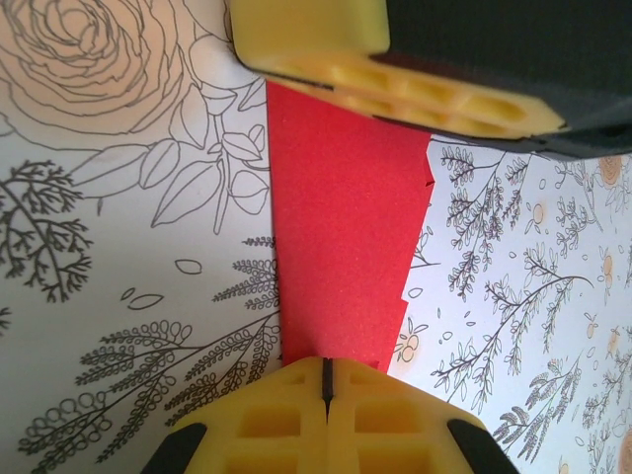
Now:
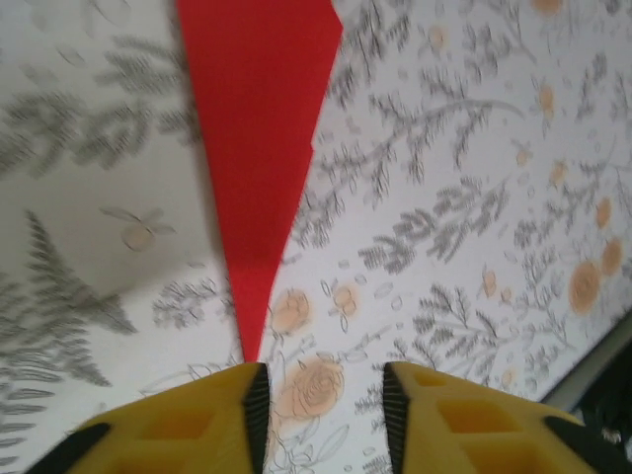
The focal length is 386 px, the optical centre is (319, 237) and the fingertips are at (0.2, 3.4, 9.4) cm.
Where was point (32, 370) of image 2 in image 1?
out of view
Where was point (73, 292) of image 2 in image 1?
out of view
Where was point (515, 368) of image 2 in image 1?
out of view
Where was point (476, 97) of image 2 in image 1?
[562, 272]
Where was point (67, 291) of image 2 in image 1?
out of view
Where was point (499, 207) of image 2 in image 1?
[573, 388]
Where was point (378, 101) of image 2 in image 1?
[492, 287]
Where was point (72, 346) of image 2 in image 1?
out of view
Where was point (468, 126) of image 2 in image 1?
[556, 304]
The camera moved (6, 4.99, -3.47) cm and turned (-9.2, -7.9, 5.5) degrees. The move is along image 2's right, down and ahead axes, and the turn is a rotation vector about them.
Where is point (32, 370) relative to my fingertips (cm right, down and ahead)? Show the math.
In image 1: out of view, so can't triangulate
Depth ≈ 11.9 cm
Right of the camera ≈ -9.0 cm
Down from the camera ≈ 4.2 cm
Offset = (right, down, depth) − fingertips = (-9.0, 4.2, 11.9) − (0.2, 3.4, 9.4) = (-9.2, 0.8, 2.5) cm
Would the fingertips close on that exact spot? no
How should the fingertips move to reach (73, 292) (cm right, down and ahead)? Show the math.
In image 1: out of view, so can't triangulate
Depth ≈ 12.2 cm
Right of the camera = (x − centre x) × depth ÷ focal length = (73 − 319) × 12.2 ÷ 386 = -7.8 cm
Down from the camera = (y − centre y) × depth ÷ focal length = (292 − 237) × 12.2 ÷ 386 = 1.7 cm
Offset = (right, down, depth) − fingertips = (-7.8, 1.7, 12.2) − (0.2, 3.4, 9.4) = (-8.0, -1.7, 2.8) cm
Would the fingertips close on that exact spot? no
